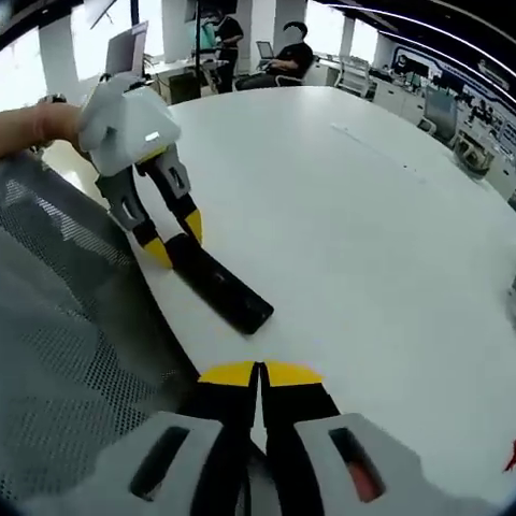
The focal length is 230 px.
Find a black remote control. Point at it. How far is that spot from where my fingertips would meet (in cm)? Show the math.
Where the fingertips would meet: pixel (278, 350), depth ≈ 12.8 cm
Black remote control: pixel (219, 287), depth ≈ 23.3 cm
Forward = object depth − fingertip depth = 23.3 − 12.8 = 10.5 cm
Right of the fingertips ≈ -5.3 cm
Down from the fingertips ≈ -2.5 cm
Total distance = √(forward² + right² + down²) = √(10.5² + (-5.3)² + (-2.5)²) = 12.0 cm
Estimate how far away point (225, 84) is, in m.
1.887
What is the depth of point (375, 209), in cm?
34.2
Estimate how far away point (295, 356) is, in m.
0.209
